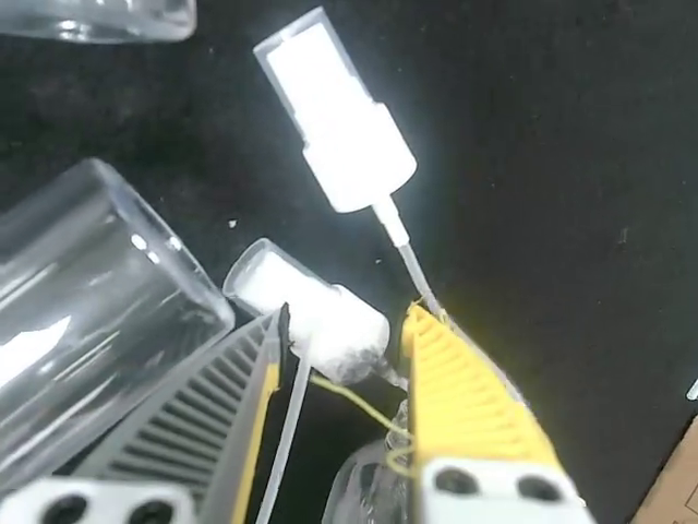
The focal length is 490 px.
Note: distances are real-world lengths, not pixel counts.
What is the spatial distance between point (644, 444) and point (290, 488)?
16.3 centimetres

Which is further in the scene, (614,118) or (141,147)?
(614,118)

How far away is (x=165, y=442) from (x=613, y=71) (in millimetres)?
166

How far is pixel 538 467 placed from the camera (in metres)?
0.079

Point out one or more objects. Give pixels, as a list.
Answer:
- thin dip tube (419, 273)

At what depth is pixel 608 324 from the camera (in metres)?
0.189

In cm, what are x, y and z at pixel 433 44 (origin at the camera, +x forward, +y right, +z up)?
(13.2, 2.6, 5.6)

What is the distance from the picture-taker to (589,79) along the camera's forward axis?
0.510ft

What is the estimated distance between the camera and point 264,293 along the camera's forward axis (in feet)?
0.408

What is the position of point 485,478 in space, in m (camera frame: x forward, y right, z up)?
(0.077, 0.023, -0.035)

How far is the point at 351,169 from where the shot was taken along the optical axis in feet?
0.365

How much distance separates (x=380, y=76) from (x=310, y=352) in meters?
0.073

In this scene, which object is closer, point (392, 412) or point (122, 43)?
point (122, 43)

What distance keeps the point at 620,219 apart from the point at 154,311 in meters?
0.158

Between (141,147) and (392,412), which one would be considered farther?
(392,412)

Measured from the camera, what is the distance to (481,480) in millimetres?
77

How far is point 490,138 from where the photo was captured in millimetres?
147

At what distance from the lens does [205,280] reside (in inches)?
4.95
